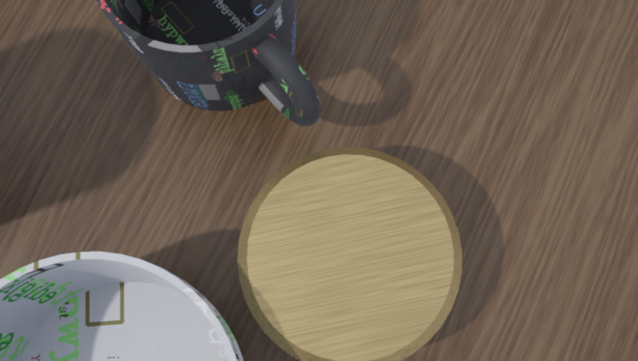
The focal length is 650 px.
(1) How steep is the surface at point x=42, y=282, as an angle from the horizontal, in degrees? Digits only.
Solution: 86
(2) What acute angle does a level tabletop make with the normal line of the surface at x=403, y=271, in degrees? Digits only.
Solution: 90
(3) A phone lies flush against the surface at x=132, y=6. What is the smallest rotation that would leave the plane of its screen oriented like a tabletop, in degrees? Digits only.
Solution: 88
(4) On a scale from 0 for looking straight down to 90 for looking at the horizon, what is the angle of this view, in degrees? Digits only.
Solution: 12
